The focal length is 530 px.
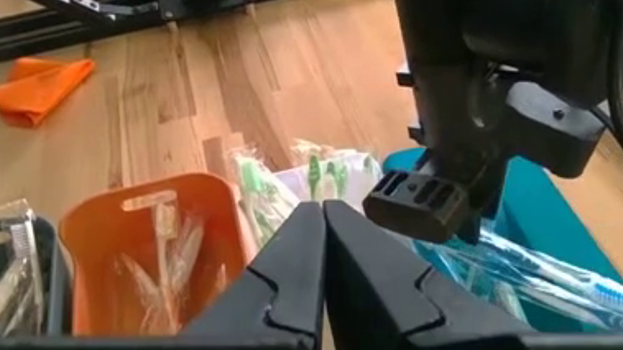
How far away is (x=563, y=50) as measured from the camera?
231 mm

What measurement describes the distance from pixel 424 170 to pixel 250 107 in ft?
1.00

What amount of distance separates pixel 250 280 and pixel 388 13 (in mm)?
664

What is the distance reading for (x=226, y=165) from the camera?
0.55 metres

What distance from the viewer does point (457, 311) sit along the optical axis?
0.214 ft

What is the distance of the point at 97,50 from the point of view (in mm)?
674

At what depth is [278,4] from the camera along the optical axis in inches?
28.03

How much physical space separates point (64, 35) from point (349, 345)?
28.06 inches

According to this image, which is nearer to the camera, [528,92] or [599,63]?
[599,63]

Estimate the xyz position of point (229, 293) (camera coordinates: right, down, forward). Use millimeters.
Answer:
(-10, 15, 68)

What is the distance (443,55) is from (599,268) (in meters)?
0.22

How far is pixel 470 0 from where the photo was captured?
10.33 inches

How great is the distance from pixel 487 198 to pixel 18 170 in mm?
478

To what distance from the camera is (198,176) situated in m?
0.45

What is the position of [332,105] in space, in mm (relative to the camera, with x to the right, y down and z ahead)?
(23, -78, 595)

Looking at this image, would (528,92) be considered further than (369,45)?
No

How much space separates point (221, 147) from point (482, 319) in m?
0.52

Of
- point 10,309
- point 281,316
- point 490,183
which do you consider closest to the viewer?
point 281,316

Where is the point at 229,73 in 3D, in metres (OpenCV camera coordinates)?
(-0.100, -0.124, 0.635)

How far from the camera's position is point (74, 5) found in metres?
0.64

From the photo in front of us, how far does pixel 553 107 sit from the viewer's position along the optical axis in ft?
1.01

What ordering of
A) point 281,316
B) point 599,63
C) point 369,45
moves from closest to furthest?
1. point 281,316
2. point 599,63
3. point 369,45

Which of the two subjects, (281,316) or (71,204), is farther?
(71,204)
